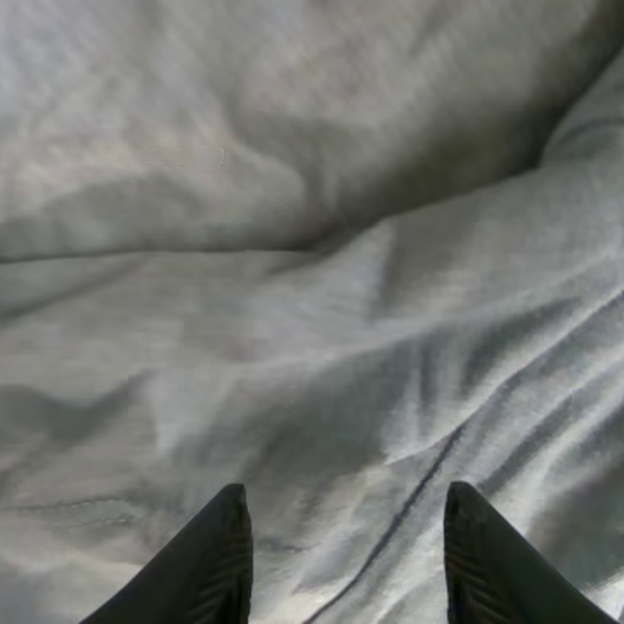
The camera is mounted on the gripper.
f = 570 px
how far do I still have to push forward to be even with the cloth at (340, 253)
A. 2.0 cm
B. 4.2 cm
A
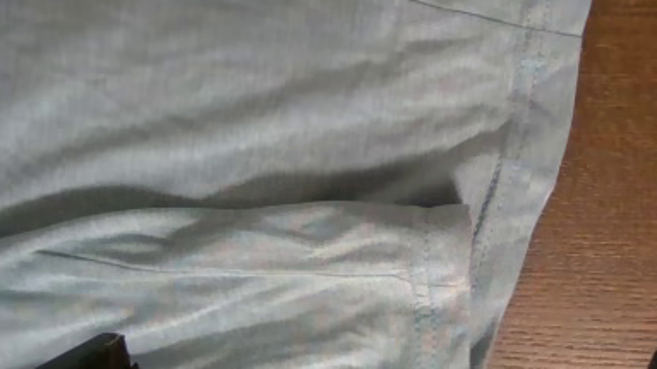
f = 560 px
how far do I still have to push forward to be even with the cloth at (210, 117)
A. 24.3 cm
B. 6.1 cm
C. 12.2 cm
C
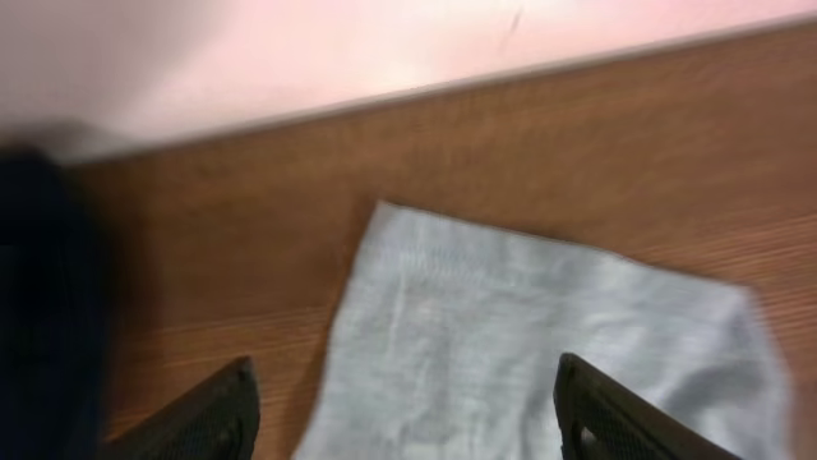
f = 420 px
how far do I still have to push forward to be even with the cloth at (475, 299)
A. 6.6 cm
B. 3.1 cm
A
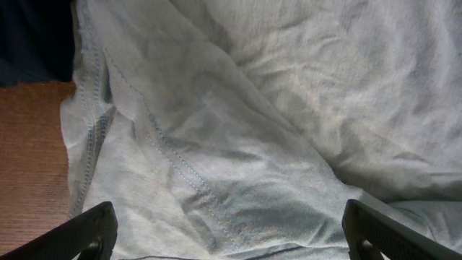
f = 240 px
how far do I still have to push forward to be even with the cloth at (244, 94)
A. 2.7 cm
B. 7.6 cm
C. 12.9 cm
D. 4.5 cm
D
